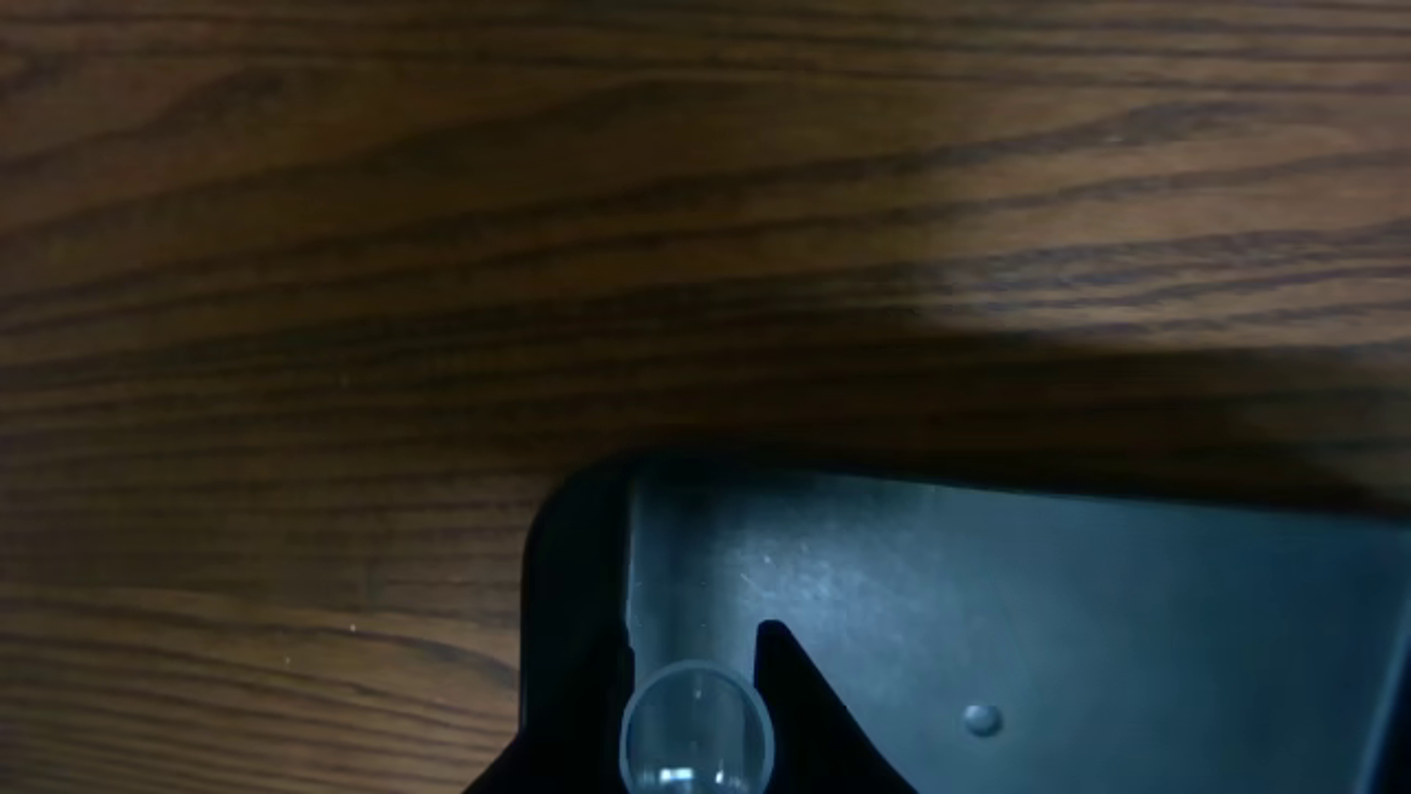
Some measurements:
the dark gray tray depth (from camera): 155 mm
